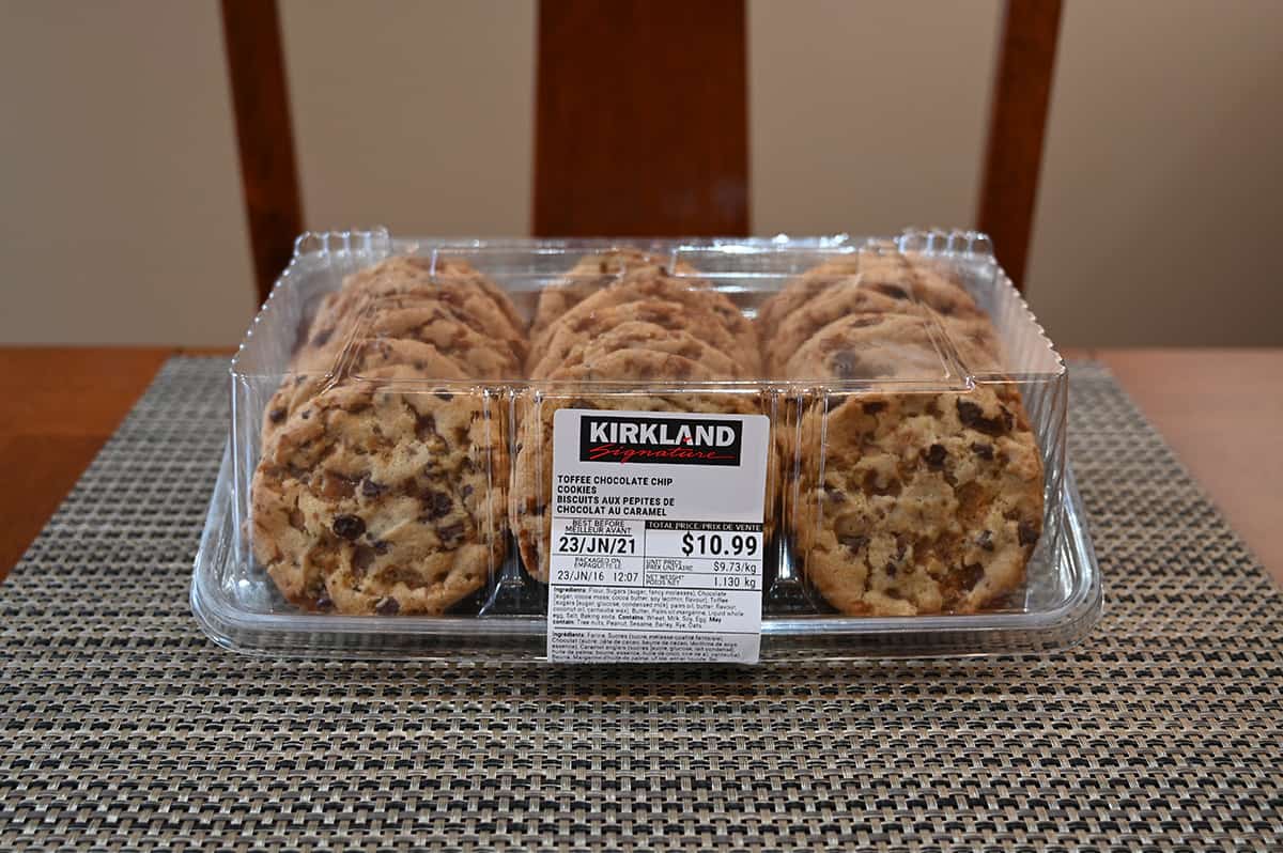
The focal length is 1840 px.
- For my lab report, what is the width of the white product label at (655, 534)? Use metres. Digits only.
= 0.069
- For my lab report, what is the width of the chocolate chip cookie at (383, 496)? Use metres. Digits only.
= 0.093
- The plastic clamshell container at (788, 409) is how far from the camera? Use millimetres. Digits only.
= 622
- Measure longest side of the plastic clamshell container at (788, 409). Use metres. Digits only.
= 0.289
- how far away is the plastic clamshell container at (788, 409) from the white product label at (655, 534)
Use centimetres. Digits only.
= 6.4
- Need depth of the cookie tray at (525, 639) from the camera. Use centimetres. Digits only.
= 61.7
